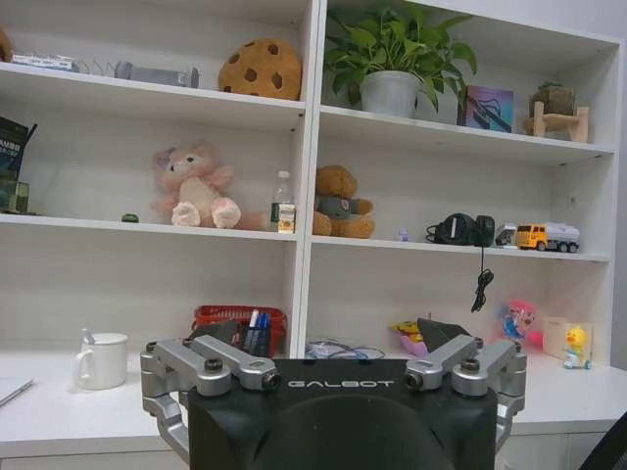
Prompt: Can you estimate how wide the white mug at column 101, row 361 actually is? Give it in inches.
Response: 3.7 inches

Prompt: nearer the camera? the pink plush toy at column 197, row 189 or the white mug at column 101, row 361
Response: the white mug

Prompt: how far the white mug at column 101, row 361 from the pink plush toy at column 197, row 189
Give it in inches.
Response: 19.6 inches

